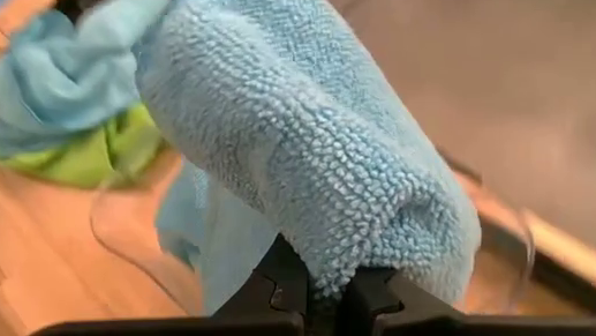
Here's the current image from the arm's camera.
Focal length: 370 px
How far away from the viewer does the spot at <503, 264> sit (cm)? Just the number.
30

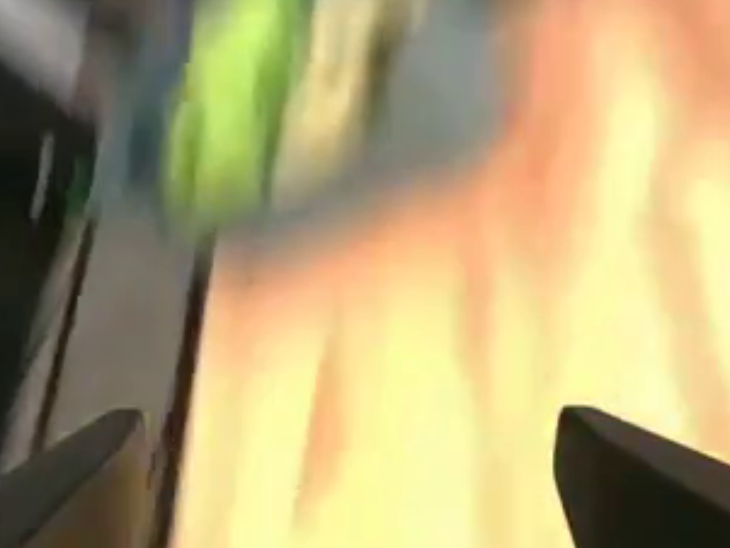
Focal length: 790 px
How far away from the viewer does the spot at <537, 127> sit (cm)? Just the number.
51

